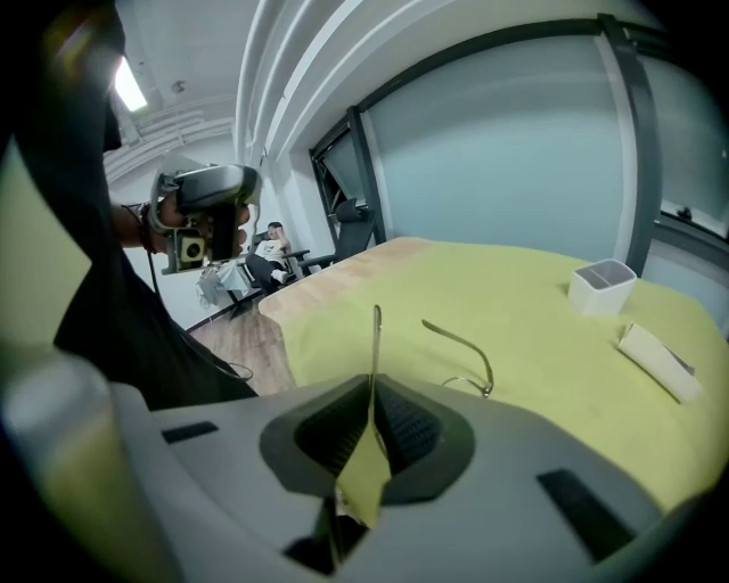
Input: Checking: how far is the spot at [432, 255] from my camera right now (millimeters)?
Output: 592
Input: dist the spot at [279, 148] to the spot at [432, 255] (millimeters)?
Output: 2312
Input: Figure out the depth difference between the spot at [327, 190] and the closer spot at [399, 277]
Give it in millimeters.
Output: 1318
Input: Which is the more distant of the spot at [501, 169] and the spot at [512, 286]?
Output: spot at [501, 169]
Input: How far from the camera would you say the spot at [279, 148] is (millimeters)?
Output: 1611
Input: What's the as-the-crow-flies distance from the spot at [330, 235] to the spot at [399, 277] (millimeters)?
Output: 1688
